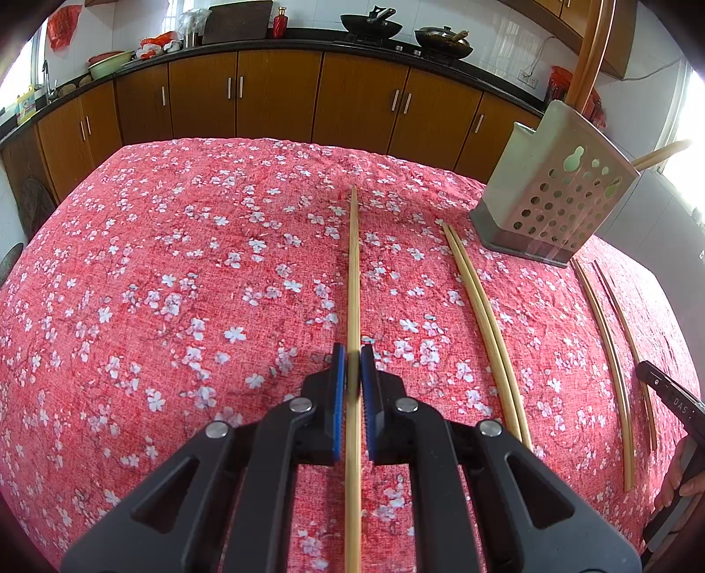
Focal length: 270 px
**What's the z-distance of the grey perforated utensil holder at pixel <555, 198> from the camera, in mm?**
Approximately 168 mm.

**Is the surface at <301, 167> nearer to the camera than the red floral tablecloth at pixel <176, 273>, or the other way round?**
The red floral tablecloth at pixel <176, 273>.

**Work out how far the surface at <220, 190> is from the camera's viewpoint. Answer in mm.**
Approximately 201 mm.

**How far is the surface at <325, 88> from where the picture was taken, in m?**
Approximately 0.96 m.

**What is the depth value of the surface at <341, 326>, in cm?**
Approximately 14 cm.

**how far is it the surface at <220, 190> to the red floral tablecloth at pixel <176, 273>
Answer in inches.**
Approximately 4 in.

